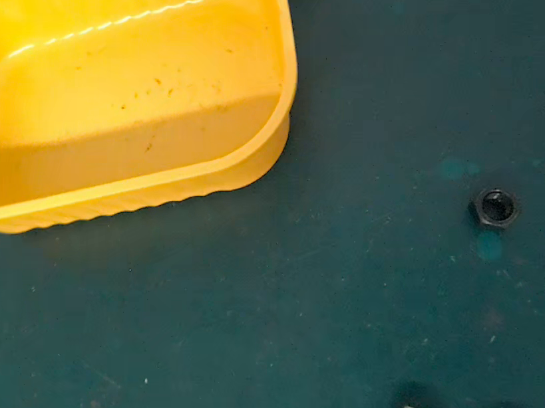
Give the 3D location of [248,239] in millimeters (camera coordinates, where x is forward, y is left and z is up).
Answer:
(277, 16, -20)

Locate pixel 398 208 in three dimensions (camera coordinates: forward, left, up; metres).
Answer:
(0.272, -0.071, -0.002)

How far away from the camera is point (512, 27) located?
0.981 feet

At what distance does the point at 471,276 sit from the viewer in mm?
257

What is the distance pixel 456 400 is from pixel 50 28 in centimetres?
35.0

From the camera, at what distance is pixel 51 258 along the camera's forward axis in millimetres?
288

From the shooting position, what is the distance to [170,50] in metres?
0.315

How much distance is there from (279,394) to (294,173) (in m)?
0.121

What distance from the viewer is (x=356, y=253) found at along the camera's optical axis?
0.267 m

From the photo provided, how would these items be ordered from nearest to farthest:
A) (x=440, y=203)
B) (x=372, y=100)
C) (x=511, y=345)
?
(x=511, y=345) → (x=440, y=203) → (x=372, y=100)

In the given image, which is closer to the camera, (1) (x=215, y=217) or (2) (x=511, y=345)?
(2) (x=511, y=345)

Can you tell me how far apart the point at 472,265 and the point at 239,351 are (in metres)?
0.135

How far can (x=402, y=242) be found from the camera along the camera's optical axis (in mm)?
266

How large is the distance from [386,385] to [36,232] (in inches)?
9.42

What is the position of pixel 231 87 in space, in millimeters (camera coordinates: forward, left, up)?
(301, 29, 74)

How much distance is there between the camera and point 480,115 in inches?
11.18

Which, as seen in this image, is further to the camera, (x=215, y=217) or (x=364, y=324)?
(x=215, y=217)

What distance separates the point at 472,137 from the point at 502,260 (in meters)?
0.069

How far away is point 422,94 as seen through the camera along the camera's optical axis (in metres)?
0.293

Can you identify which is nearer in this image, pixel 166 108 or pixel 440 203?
pixel 440 203

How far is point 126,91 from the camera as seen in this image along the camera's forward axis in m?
0.311

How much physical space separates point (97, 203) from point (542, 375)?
0.241 m

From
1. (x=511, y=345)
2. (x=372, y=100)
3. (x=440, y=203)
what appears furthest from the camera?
(x=372, y=100)
